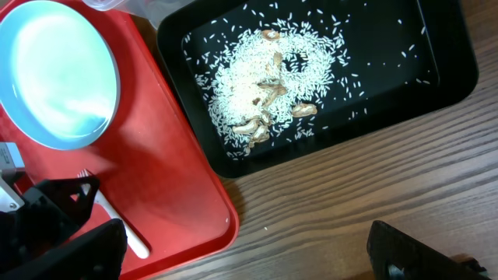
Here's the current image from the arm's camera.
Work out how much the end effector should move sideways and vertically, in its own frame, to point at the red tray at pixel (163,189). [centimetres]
left by 11.5cm and down by 13.6cm
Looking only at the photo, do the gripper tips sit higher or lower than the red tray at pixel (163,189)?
lower
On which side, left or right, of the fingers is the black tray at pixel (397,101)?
right
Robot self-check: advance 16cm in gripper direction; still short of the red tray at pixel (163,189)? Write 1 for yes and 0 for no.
1
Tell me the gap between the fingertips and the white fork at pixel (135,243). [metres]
0.340m
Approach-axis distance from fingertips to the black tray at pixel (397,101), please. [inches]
7.6in
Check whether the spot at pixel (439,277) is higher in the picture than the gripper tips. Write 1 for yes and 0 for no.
0
